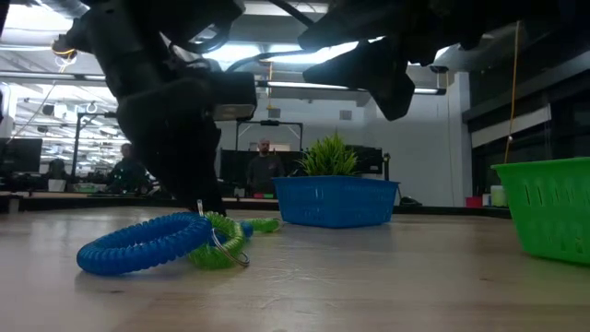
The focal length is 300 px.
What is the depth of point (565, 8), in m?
0.236
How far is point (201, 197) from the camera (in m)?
0.232
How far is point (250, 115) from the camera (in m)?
0.301
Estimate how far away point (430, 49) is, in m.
0.239
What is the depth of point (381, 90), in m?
0.267
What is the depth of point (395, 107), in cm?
29.0
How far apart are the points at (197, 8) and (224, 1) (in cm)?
2.1
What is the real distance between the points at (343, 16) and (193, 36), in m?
0.127
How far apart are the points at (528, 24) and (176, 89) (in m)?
0.300
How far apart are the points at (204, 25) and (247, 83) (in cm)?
5.7
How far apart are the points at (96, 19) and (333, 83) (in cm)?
19.6
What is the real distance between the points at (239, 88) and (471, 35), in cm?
19.6
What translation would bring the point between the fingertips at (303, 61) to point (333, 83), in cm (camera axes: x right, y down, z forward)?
2.6, 1.4, 1.6
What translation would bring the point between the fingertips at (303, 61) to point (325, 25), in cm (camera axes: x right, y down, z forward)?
1.6, -1.8, -2.3
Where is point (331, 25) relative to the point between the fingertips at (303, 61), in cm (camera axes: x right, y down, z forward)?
1.9, -1.7, -2.5
